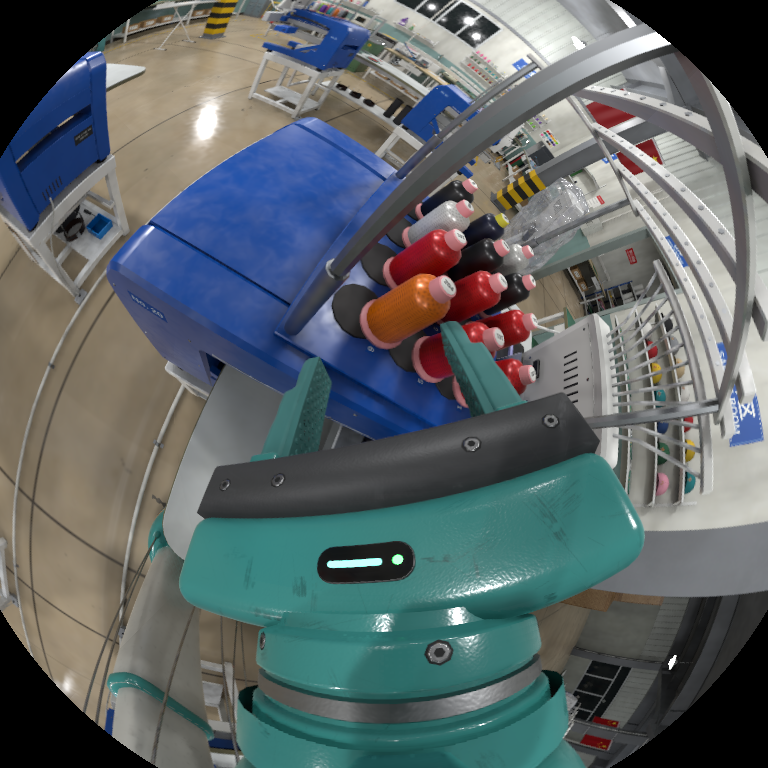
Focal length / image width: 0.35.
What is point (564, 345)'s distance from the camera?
0.397m

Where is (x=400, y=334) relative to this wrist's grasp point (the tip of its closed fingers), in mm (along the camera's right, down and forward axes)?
(19, -37, 138)

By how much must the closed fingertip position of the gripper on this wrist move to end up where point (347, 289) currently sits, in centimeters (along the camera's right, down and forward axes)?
(-4.4, -9.8, 15.8)

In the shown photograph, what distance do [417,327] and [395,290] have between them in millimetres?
45

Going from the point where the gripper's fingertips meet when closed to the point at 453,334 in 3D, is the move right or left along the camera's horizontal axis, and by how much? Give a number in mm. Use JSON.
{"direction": "right", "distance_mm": 35}

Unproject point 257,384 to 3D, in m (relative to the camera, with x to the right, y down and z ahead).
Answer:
(-0.242, 0.001, 0.476)

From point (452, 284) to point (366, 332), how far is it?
116 millimetres

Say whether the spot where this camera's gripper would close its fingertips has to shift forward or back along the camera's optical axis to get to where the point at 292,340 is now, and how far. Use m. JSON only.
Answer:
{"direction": "forward", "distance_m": 0.116}

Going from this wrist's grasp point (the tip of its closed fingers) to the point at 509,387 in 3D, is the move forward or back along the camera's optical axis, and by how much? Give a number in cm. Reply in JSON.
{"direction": "back", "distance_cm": 6.5}

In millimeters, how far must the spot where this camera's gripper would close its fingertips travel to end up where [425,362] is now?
190

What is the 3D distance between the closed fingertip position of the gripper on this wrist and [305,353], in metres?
0.156

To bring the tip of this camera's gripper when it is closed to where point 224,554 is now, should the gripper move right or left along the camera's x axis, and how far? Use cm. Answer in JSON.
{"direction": "left", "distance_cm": 3.8}

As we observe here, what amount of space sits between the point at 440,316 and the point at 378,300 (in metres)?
0.077

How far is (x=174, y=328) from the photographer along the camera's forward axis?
0.907 feet

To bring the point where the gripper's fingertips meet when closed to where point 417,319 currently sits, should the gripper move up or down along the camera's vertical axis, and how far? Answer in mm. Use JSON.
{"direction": "up", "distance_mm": 47}

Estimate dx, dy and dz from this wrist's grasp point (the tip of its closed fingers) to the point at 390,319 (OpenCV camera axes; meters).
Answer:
(0.008, -0.051, 0.124)

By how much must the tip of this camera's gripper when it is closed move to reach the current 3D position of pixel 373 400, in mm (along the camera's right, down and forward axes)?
(-12, 37, 173)

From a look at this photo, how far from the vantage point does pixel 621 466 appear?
1.489 meters

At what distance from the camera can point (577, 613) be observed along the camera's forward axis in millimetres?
4237

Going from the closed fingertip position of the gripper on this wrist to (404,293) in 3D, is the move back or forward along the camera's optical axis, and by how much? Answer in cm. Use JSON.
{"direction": "forward", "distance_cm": 9.9}
